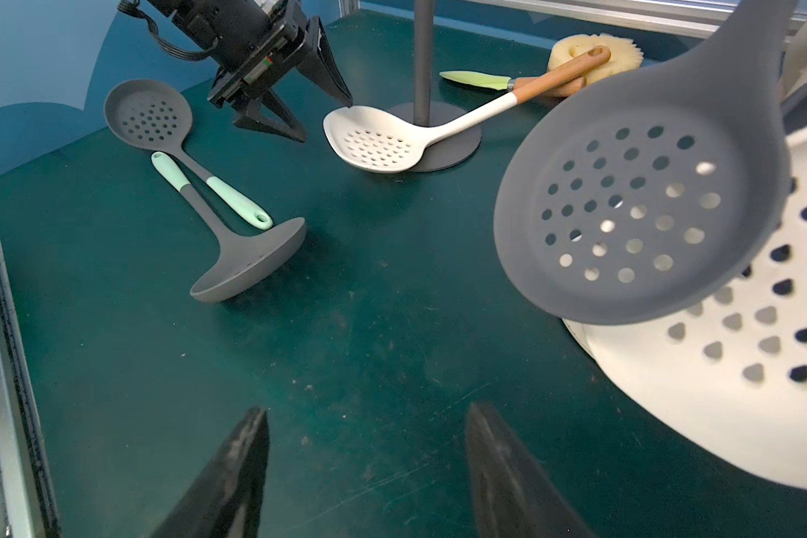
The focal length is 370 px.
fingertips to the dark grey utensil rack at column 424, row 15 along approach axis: 33.2 cm
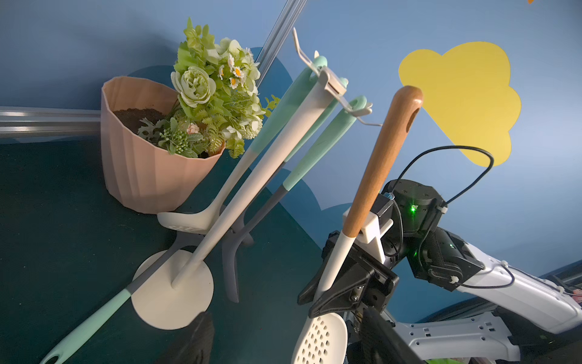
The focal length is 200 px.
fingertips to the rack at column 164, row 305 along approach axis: 16.8 cm
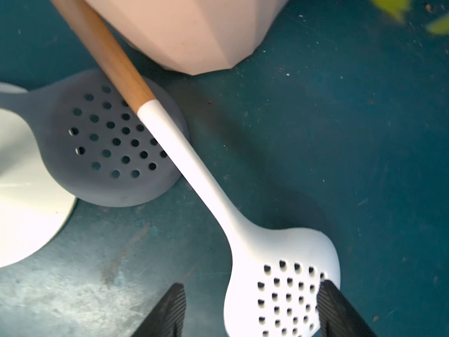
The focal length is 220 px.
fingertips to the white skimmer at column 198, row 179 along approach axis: 5.9 cm
